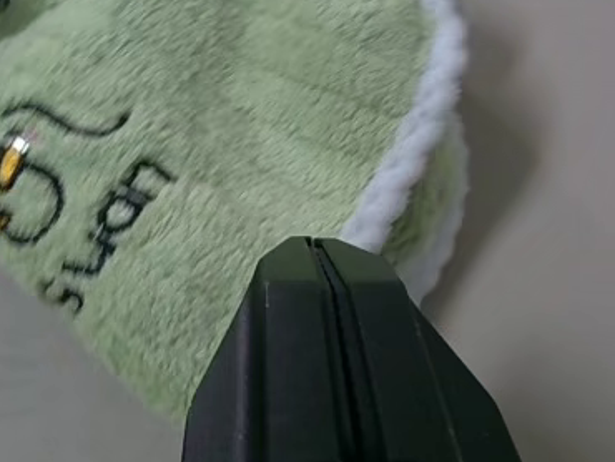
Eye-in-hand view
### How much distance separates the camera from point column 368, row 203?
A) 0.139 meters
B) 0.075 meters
A) 0.139 meters

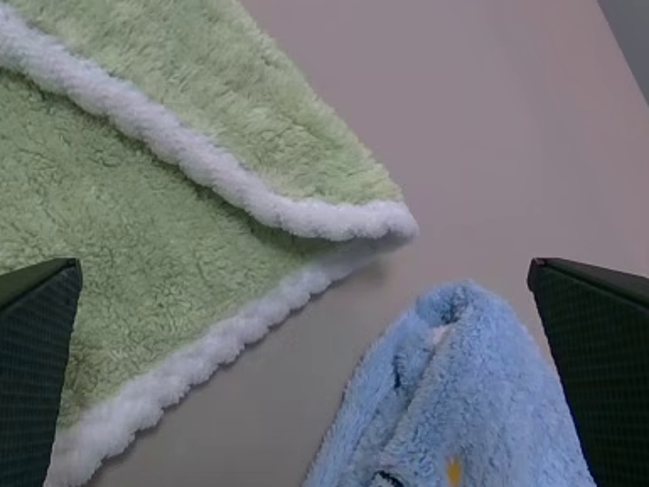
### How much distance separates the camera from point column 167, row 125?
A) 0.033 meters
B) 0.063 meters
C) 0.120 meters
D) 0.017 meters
C) 0.120 meters

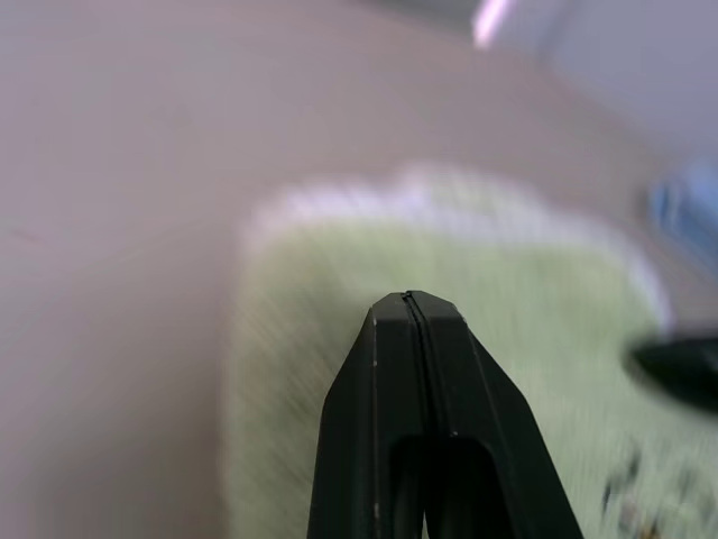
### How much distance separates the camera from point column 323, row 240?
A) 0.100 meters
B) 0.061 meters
A) 0.100 meters

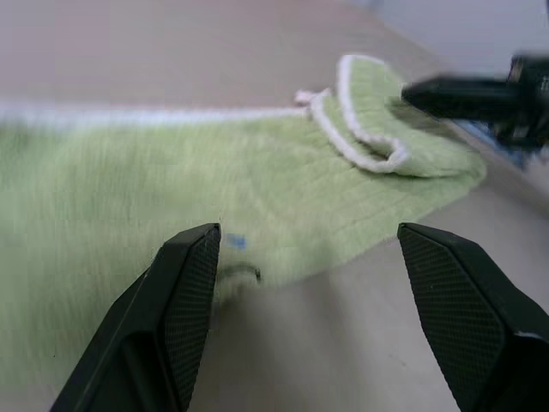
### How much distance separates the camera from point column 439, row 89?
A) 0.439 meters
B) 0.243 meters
B) 0.243 meters

